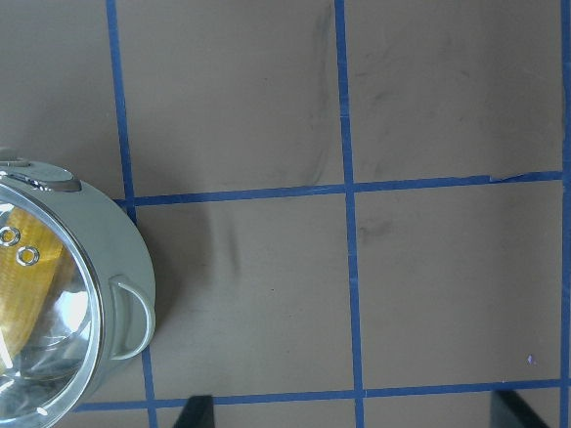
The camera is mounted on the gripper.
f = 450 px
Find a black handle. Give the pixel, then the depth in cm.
black handle not visible
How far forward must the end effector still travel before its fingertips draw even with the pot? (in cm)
27.5
